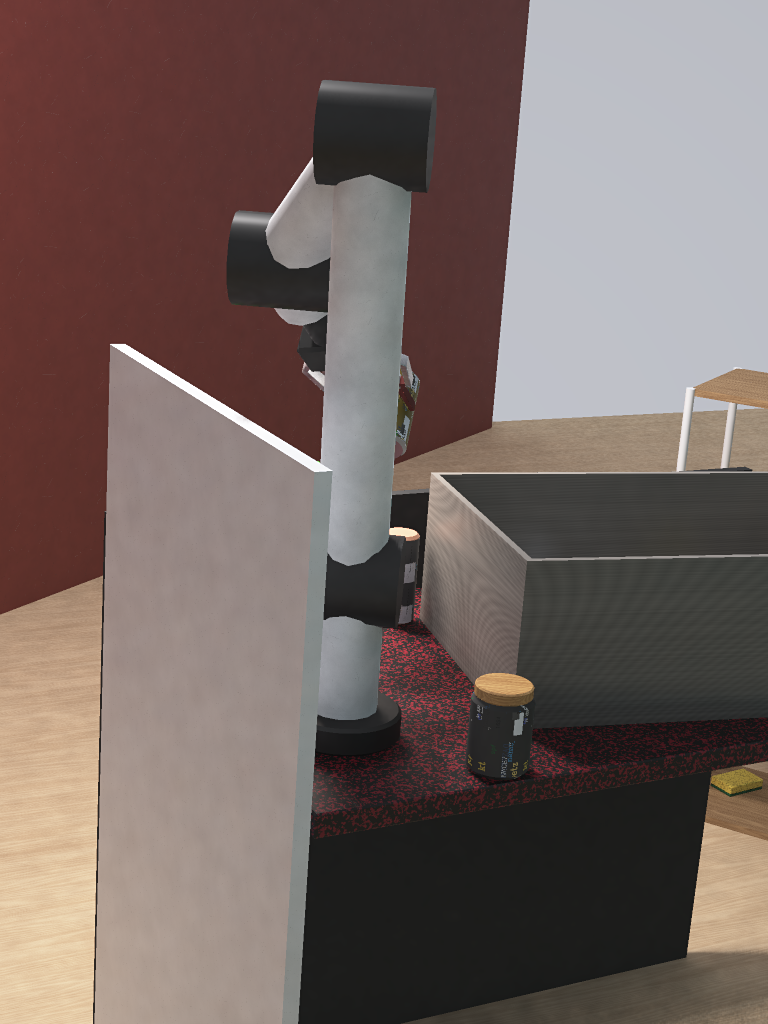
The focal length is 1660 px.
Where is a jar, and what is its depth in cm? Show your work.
Pixel: (500, 726)
Opposite edges: (495, 779), (505, 673)
Span in the image = sqrt((505 - 495)^2 + (779 - 673)^2) = 106 px
True span: about 12.3 cm
Distance from the camera = focal length * true span / span in the image = 1660 * 12.3 / 106 = 192.6 cm
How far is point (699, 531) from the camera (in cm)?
249.6
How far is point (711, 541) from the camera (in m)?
2.507
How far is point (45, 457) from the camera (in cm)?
467.6
